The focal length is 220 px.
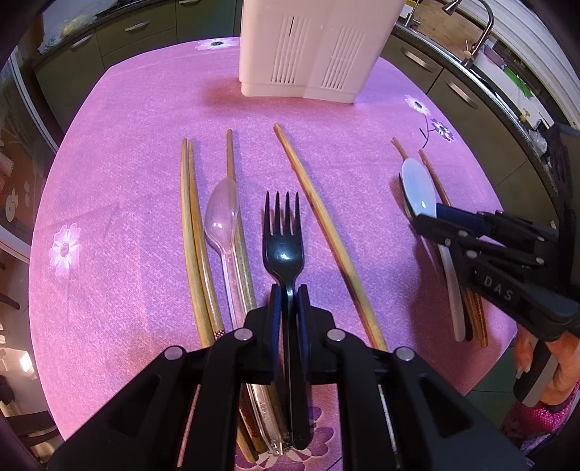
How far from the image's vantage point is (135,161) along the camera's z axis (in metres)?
0.145

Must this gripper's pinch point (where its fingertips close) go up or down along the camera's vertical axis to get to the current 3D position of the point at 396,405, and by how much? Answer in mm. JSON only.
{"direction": "down", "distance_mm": 18}

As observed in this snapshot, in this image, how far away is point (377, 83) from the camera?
269 mm

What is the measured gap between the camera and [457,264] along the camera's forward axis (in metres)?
0.113

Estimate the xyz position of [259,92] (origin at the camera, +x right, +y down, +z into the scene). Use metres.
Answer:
(-0.029, -0.150, 0.192)

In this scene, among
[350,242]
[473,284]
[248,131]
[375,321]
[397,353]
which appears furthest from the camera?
[248,131]

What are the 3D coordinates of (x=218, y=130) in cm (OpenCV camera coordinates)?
(-5.9, -9.2, 17.0)

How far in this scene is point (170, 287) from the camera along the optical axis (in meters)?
0.118

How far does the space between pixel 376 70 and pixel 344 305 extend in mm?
406

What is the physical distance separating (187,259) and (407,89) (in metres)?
0.426

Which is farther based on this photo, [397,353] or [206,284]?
[206,284]

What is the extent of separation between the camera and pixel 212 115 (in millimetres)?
177

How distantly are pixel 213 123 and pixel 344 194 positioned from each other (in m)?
0.130

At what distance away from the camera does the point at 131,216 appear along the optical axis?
129mm

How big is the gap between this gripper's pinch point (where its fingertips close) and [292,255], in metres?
0.025

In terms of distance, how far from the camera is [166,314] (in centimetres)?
11.1

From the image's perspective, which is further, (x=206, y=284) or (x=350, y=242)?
(x=350, y=242)

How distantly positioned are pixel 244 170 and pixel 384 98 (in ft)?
0.799

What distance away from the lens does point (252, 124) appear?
0.179m

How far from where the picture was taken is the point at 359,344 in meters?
0.071

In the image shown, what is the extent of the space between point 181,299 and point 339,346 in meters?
0.092

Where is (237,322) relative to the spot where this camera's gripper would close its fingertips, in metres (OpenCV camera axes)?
(-0.028, 0.013, -0.013)

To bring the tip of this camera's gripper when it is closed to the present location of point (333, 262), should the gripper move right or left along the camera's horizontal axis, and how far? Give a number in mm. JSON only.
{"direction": "right", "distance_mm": 30}

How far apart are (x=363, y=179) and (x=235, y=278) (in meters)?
0.128

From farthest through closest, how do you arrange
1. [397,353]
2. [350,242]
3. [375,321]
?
[350,242]
[375,321]
[397,353]

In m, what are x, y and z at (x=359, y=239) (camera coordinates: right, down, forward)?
(0.051, 0.001, 0.153)

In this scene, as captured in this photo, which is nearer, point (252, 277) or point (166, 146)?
point (252, 277)
